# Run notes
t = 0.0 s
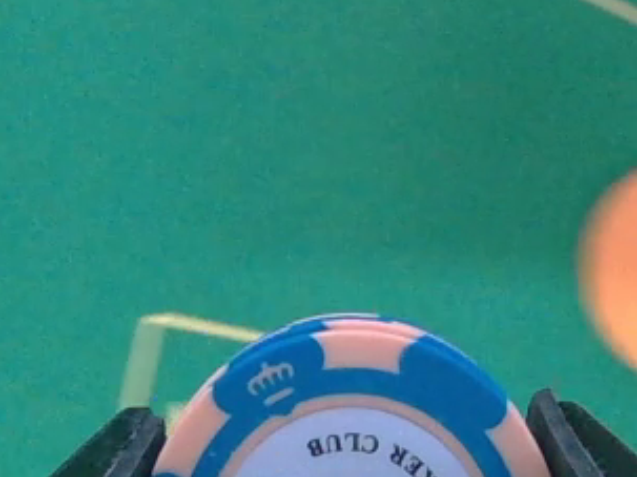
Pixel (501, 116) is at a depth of 7.1 in.
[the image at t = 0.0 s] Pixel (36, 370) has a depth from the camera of 7.1 in.
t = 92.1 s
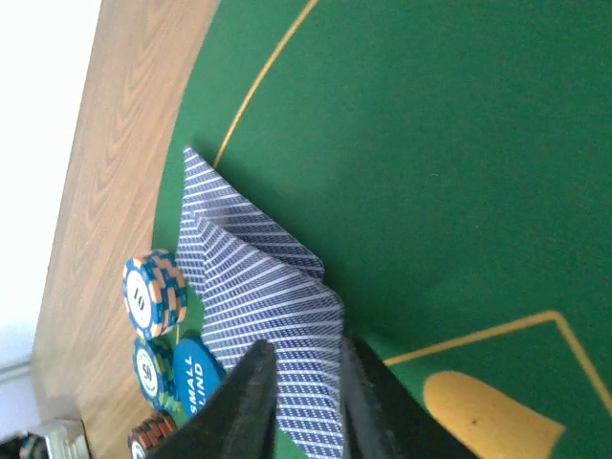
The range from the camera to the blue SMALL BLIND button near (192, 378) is 6.9 in.
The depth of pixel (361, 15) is 3.6 in.
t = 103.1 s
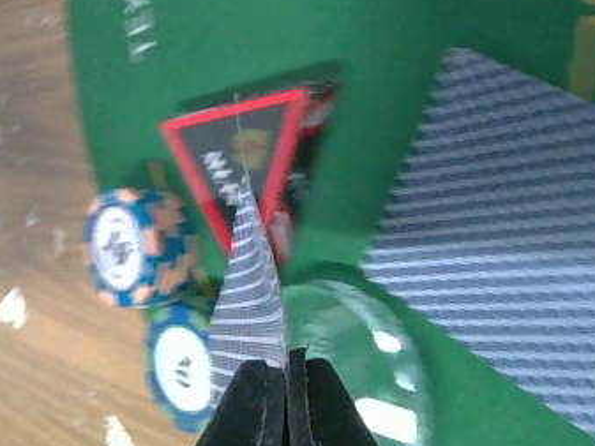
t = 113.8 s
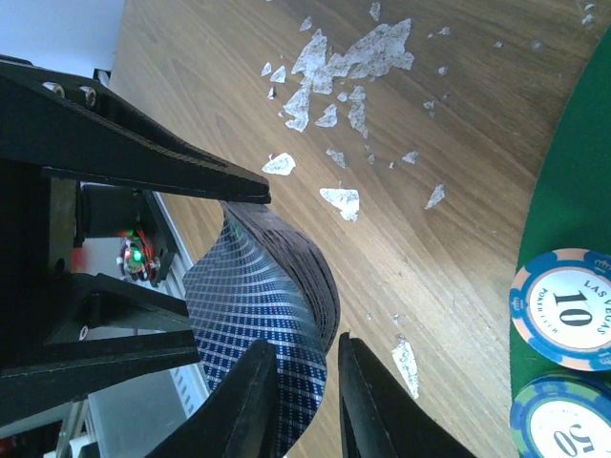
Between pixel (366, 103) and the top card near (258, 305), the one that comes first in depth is the top card near (258, 305).
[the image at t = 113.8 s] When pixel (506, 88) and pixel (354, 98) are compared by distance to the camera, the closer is pixel (506, 88).
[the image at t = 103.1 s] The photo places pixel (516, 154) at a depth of 6.0 in.
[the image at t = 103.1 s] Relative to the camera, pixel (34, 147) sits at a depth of 11.7 in.
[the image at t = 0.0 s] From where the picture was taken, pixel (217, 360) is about 7.0 in away.
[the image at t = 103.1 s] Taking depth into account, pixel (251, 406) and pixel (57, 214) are 9.2 in apart.
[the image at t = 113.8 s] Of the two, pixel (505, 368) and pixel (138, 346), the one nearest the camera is pixel (138, 346).
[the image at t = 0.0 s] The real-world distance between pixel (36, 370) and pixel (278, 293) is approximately 2.1 in.
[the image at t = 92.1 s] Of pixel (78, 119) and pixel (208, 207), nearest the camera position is pixel (208, 207).
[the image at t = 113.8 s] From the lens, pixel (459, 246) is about 6.7 in away.
